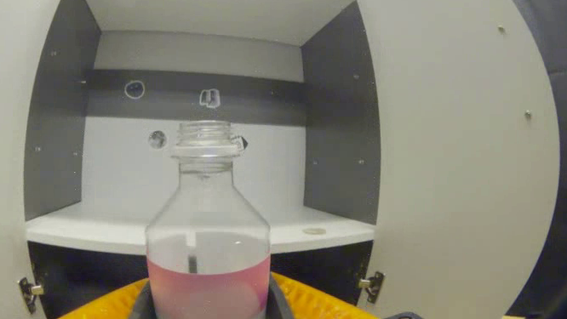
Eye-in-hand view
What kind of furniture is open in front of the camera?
A cabinet
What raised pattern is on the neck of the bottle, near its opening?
Screw threads
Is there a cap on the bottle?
No, the bottle has no cap on it.
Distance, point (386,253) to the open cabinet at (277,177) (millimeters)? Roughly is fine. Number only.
349
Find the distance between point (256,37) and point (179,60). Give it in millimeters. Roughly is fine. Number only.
204
